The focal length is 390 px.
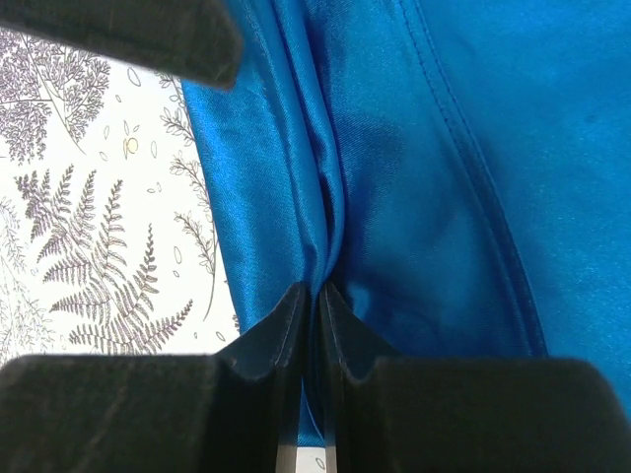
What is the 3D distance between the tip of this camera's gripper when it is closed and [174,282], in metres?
0.078

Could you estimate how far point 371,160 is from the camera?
137mm

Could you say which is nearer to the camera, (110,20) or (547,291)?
(110,20)

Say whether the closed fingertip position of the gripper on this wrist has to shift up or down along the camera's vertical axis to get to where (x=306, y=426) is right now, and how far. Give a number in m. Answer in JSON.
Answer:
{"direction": "down", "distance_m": 0.052}

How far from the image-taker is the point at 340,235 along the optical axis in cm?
14.0

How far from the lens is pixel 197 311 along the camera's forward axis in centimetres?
18.4

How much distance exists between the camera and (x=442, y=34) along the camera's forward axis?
0.126 meters

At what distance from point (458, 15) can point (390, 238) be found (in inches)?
2.98

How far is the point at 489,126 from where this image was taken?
0.405ft

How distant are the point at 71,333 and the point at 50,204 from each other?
0.076 m

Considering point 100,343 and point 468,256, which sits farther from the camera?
point 100,343

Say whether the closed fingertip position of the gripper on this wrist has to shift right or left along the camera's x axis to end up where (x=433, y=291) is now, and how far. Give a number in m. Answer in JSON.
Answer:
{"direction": "right", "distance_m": 0.042}

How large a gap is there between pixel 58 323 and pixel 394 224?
211 mm

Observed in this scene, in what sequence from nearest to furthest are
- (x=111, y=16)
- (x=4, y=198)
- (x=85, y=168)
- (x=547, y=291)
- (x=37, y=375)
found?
1. (x=37, y=375)
2. (x=111, y=16)
3. (x=547, y=291)
4. (x=85, y=168)
5. (x=4, y=198)

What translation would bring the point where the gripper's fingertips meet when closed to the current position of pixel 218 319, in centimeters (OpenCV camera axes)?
(-4.4, 1.7, 3.0)

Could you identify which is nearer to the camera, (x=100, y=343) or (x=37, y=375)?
(x=37, y=375)

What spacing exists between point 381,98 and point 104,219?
156 mm

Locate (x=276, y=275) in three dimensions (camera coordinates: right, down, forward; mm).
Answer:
(-16, 14, 153)

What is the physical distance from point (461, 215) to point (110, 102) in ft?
0.572

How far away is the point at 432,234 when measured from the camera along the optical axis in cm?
13.2

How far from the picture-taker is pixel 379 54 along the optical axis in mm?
133

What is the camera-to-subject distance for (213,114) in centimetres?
15.6

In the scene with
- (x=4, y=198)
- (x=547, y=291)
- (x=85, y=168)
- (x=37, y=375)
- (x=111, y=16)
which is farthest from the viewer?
(x=4, y=198)

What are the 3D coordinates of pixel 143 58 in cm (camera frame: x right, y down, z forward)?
(-3.5, -3.7, 7.8)

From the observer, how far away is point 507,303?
12.6 centimetres

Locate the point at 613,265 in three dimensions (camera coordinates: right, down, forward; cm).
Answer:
(9.0, 0.7, 11.5)

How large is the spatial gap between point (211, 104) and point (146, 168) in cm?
5.5
